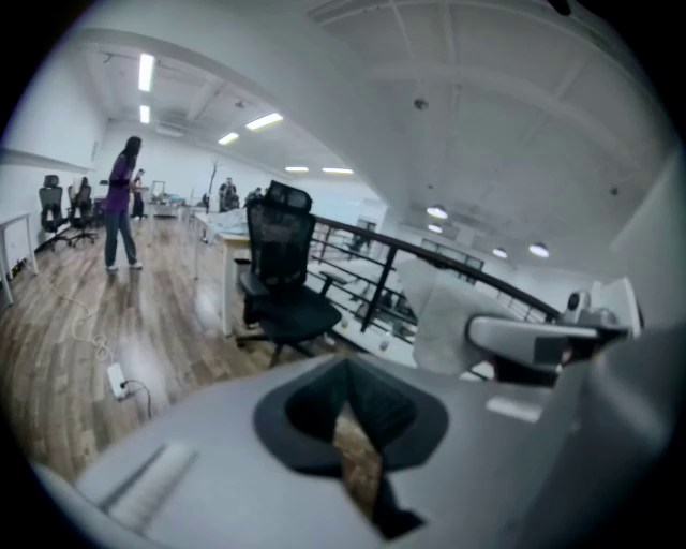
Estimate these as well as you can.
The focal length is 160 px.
Camera-to-chair at column 281, row 280 range? (in centimeters) Format: JSON

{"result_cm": 106}

Camera-to-cloth at column 448, row 313 range? (in centimeters) Format: JSON

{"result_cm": 12}

Camera-to-point column 299, row 296 range? (in centimeters) Format: JSON

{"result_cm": 108}

